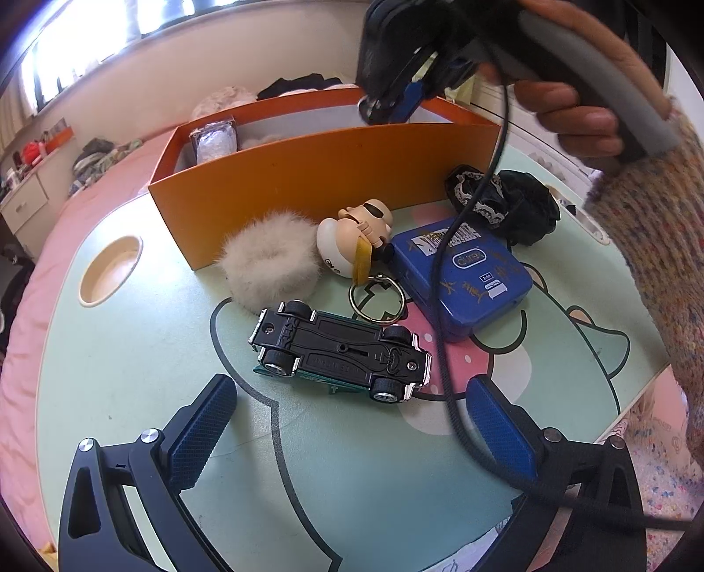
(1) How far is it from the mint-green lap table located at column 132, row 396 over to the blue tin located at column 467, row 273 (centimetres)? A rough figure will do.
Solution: Approximately 19 centimetres.
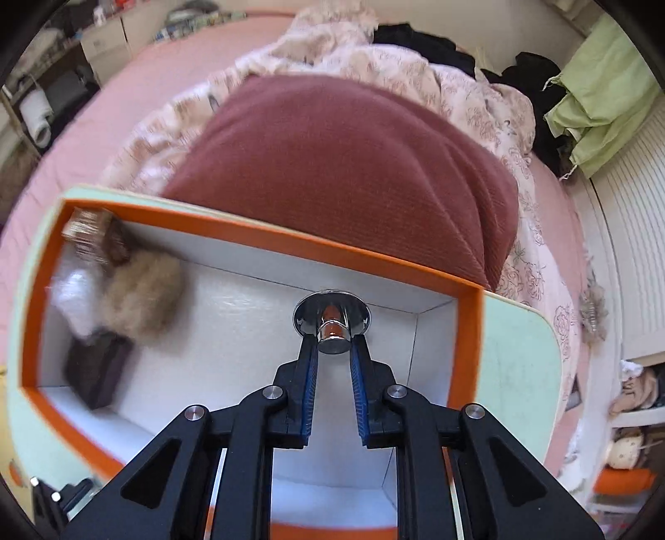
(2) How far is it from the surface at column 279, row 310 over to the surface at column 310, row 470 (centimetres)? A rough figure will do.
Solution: Approximately 10 centimetres.
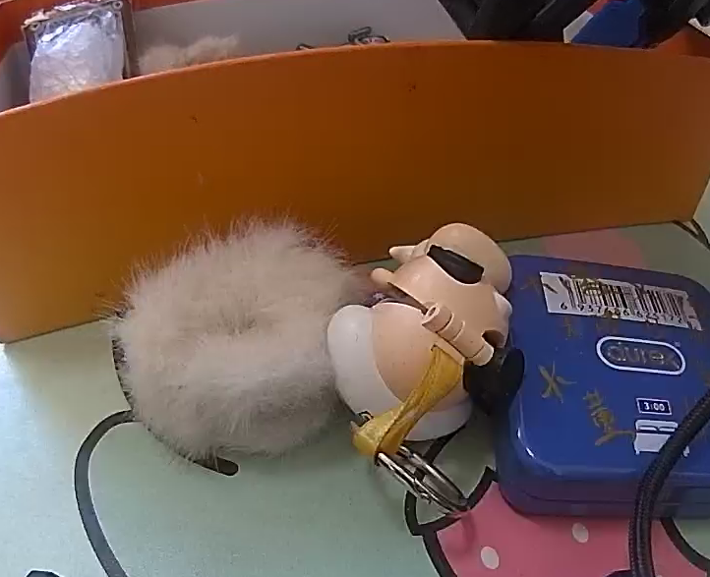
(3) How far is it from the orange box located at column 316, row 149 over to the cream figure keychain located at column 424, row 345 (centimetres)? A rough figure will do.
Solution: Approximately 6 centimetres.
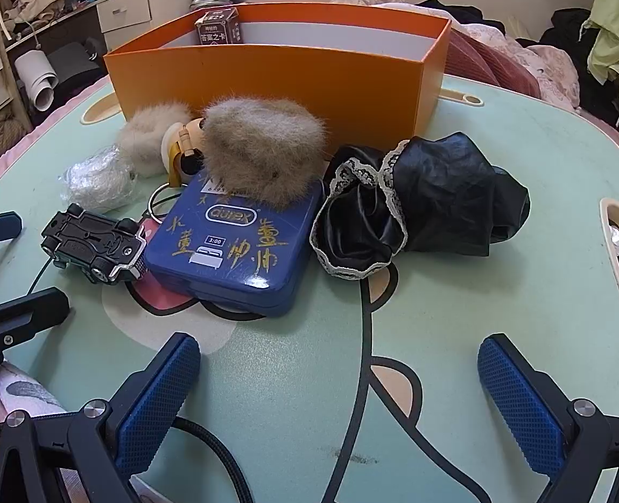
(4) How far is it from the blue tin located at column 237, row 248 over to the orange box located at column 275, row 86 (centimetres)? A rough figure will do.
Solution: Approximately 10 centimetres.
